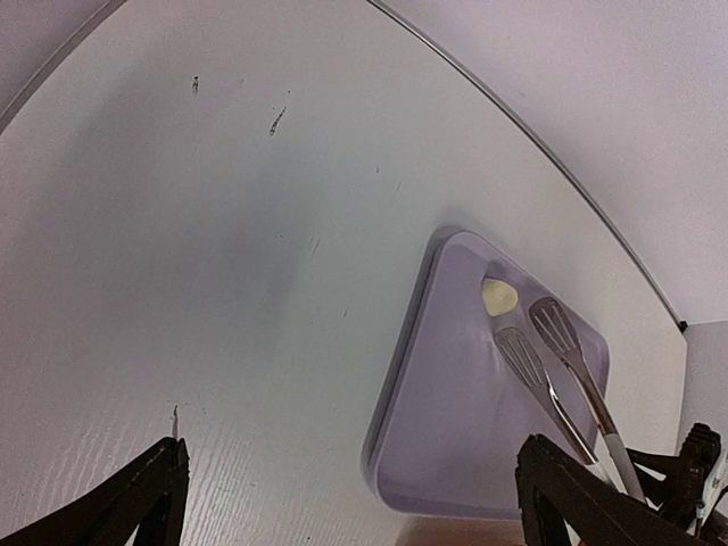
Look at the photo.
Prompt: lateral offset of the purple tray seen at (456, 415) from the gripper fingers? (Unit: centimetres)
Response: 8.0 centimeters to the right

Prompt: How much further along its pointing direction must the tool tip go to reach the level of the purple tray? (Unit: centimetres)
Response: approximately 14.0 centimeters

